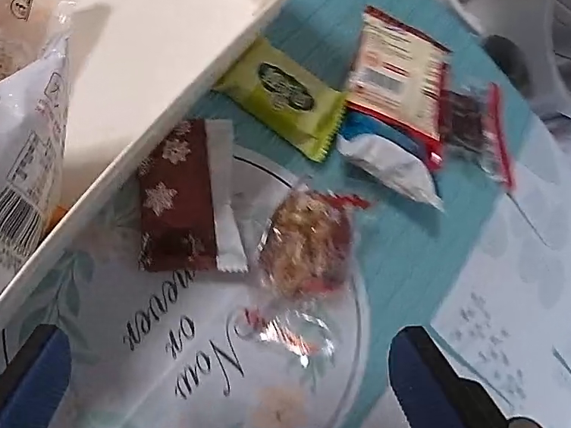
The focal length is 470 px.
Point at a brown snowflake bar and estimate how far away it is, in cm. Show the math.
Position in the image: (177, 198)
Edges: (139, 197), (230, 195)
Size in the image = √((230 − 139)² + (197 − 195)²) = 91 px
Real size ≈ 4.8 cm
Depth = focal length × real size ÷ size in the image = 470 × 4.8 ÷ 91 = 24.8 cm
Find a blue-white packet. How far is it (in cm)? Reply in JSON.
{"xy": [391, 158], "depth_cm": 24.3}
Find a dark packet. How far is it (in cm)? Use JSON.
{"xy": [473, 126], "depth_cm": 28.3}
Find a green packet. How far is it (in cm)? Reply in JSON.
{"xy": [280, 93], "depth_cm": 25.0}
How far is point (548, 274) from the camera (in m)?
0.304
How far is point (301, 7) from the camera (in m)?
0.282
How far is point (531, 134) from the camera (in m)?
0.322
